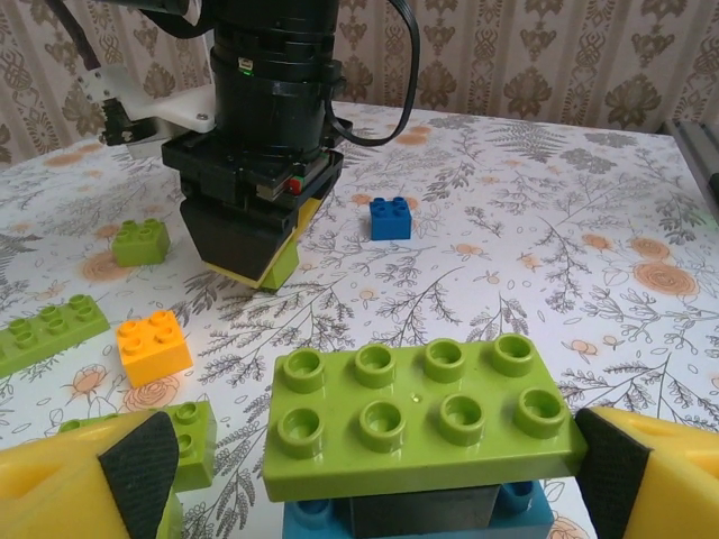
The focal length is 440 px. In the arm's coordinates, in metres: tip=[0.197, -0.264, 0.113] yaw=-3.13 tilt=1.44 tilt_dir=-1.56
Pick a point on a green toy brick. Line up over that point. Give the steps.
Green toy brick: pixel (443, 414)
Going straight down, the gripper lands at: (371, 430)
Offset right in the picture ≈ 0.014 m
Offset up in the picture ≈ -0.002 m
Picture right, in the arm's axes = (cos(yaw), sin(yaw)) = (cos(-3.13), sin(-3.13)) = (-1.000, -0.012)
Picture up, in the arm's axes = (-sin(yaw), cos(yaw)) = (0.012, -1.000)
Move = offset right * picture right + offset up * picture up = 0.014 * (-1.000, -0.012) + (-0.002) * (0.012, -1.000) = (-0.014, 0.002) m
New position = tip + move = (0.197, -0.264) + (-0.014, 0.002) = (0.183, -0.262) m
Distance to move = sqrt((-0.014)^2 + 0.002^2) = 0.014 m
Lined up before moving (within 0.02 m)? 0.014 < 0.02, so yes
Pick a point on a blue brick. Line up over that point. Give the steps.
Blue brick: pixel (390, 218)
Going straight down, the gripper lands at: (371, 430)
Offset right in the picture ≈ 0.017 m
Offset up in the picture ≈ 0.249 m
Picture right, in the arm's axes = (cos(yaw), sin(yaw)) = (cos(-3.13), sin(-3.13)) = (-1.000, -0.012)
Picture up, in the arm's axes = (-sin(yaw), cos(yaw)) = (0.012, -1.000)
Move = offset right * picture right + offset up * picture up = 0.017 * (-1.000, -0.012) + 0.249 * (0.012, -1.000) = (-0.014, -0.249) m
New position = tip + move = (0.197, -0.264) + (-0.014, -0.249) = (0.183, -0.513) m
Distance to move = sqrt((-0.014)^2 + (-0.249)^2) = 0.249 m
Lined up before moving (within 0.02 m)? 0.249 >= 0.02, so no
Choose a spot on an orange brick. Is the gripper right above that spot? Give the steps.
Orange brick: pixel (151, 343)
Going straight down, the gripper lands at: (371, 430)
Offset right in the picture ≈ -0.117 m
Offset up in the picture ≈ 0.113 m
Picture right, in the arm's axes = (cos(yaw), sin(yaw)) = (cos(-3.13), sin(-3.13)) = (-1.000, -0.012)
Picture up, in the arm's axes = (-sin(yaw), cos(yaw)) = (0.012, -1.000)
Move = offset right * picture right + offset up * picture up = -0.117 * (-1.000, -0.012) + 0.113 * (0.012, -1.000) = (0.118, -0.112) m
New position = tip + move = (0.197, -0.264) + (0.118, -0.112) = (0.315, -0.376) m
Distance to move = sqrt(0.118^2 + (-0.112)^2) = 0.163 m
Lined up (within 0.02 m)? 0.163 >= 0.02, so no
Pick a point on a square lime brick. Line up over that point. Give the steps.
Square lime brick: pixel (140, 244)
Going straight down, the gripper lands at: (371, 430)
Offset right in the picture ≈ -0.166 m
Offset up in the picture ≈ 0.216 m
Picture right, in the arm's axes = (cos(yaw), sin(yaw)) = (cos(-3.13), sin(-3.13)) = (-1.000, -0.012)
Picture up, in the arm's axes = (-sin(yaw), cos(yaw)) = (0.012, -1.000)
Move = offset right * picture right + offset up * picture up = -0.166 * (-1.000, -0.012) + 0.216 * (0.012, -1.000) = (0.169, -0.214) m
New position = tip + move = (0.197, -0.264) + (0.169, -0.214) = (0.366, -0.478) m
Distance to move = sqrt(0.169^2 + (-0.214)^2) = 0.273 m
Lined up before moving (within 0.02 m)? 0.273 >= 0.02, so no
